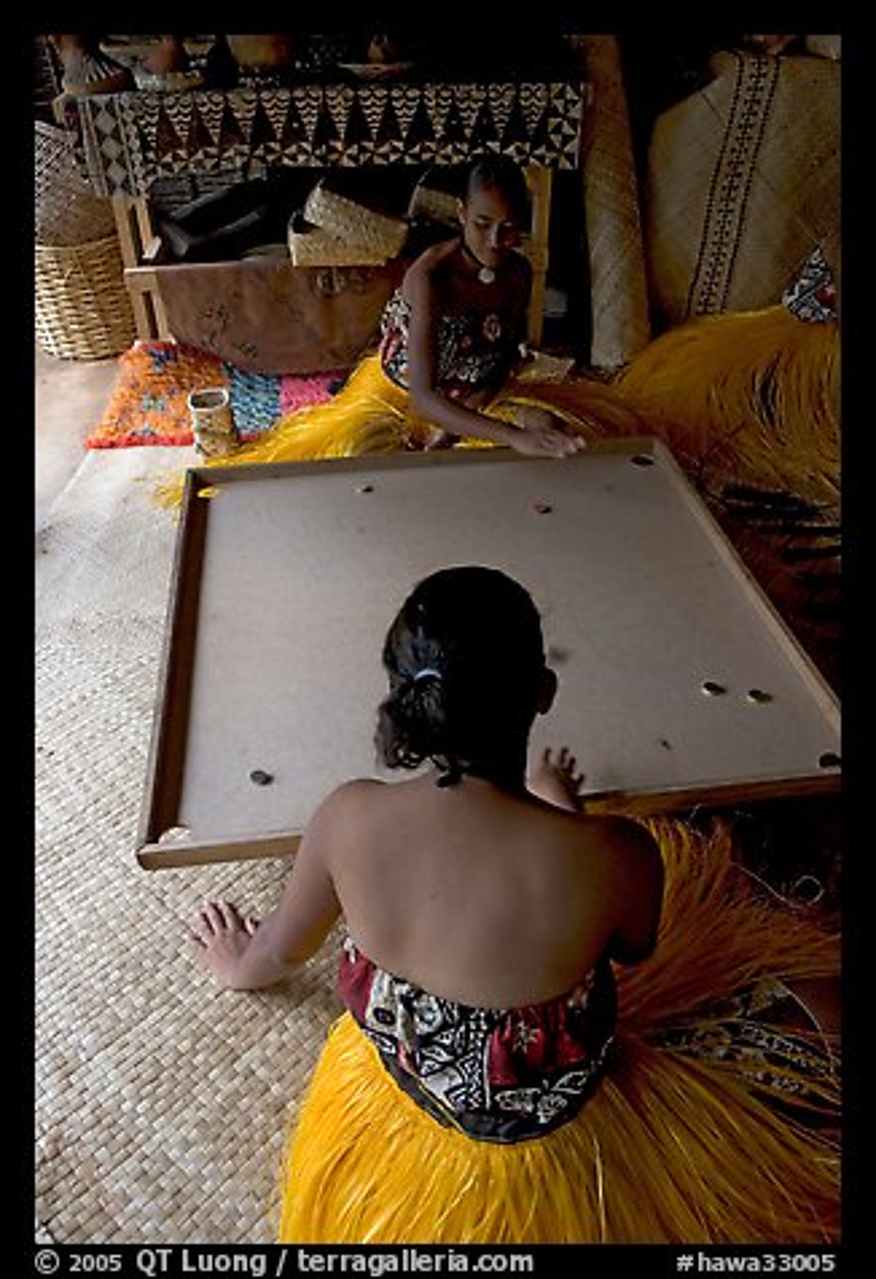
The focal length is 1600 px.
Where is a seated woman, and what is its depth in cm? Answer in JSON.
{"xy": [533, 984], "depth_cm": 207.8}
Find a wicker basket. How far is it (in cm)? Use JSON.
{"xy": [81, 299], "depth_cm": 497.1}
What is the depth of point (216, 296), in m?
4.621
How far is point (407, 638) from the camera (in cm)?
198.7
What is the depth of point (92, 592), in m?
3.806
